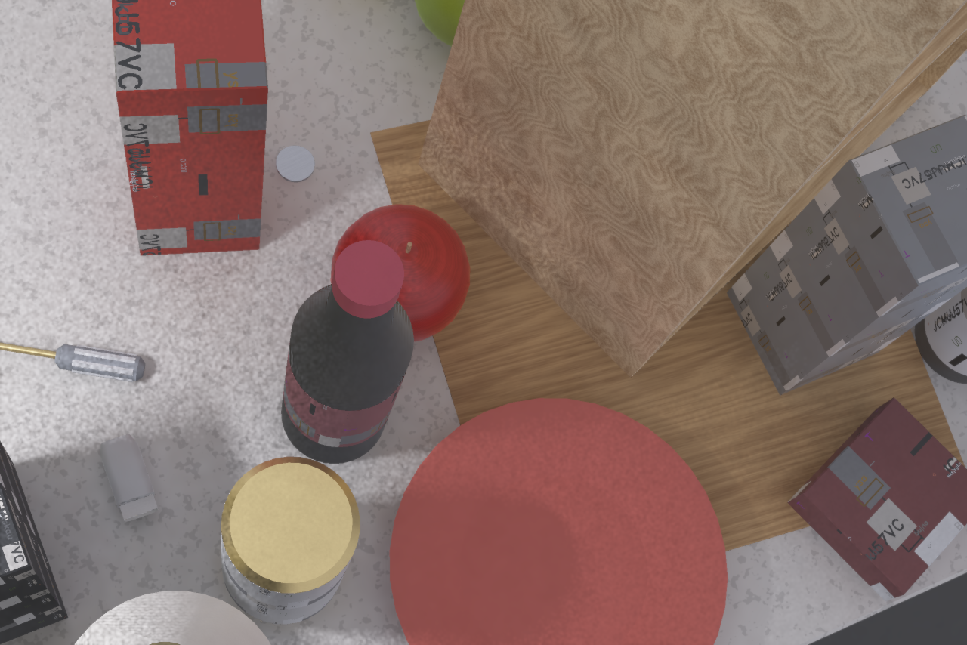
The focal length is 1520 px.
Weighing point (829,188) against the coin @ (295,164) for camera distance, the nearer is point (829,188).
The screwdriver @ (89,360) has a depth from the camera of 0.839 m.
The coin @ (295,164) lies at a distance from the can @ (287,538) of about 0.276 m.
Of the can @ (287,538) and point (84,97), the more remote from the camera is point (84,97).
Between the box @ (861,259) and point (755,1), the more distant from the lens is the box @ (861,259).
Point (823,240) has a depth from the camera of 0.797 m.
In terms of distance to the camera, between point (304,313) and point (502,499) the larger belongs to point (502,499).
